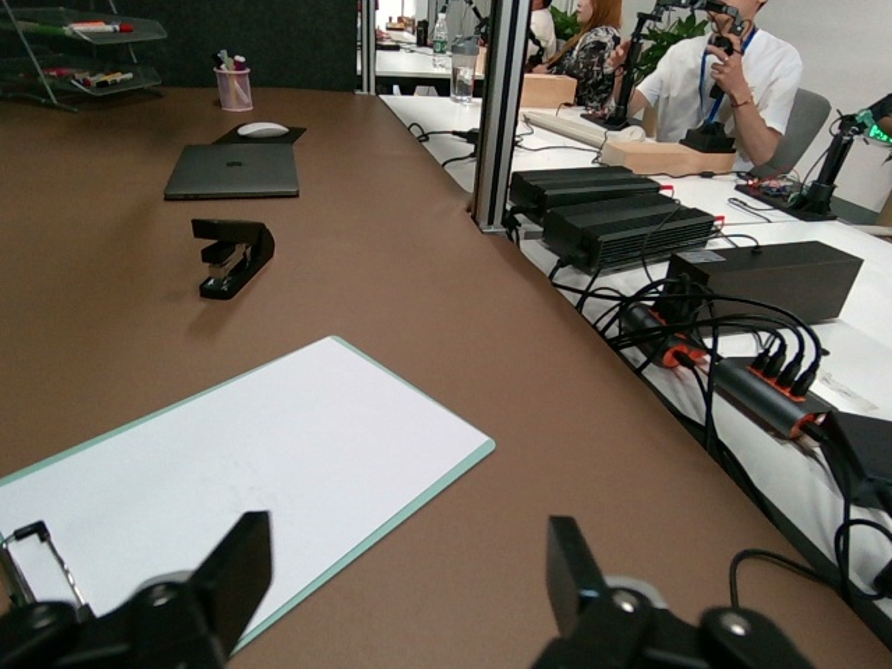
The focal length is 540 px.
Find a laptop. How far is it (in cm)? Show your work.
Pixel: (212, 170)
Endpoints: (172, 172), (296, 169)
Apparent span = √((296 − 172)² + (172 − 169)²) = 124 px
Real span ≈ 21.4 cm
Depth = focal length × real span ÷ apparent span = 540 × 21.4 ÷ 124 = 93.2 cm
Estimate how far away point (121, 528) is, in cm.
35.1
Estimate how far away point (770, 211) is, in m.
1.075
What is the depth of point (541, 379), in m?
0.527
